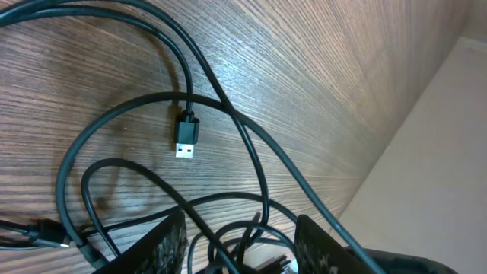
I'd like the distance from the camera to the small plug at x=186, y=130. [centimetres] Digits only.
16
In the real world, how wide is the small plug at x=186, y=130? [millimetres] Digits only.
14
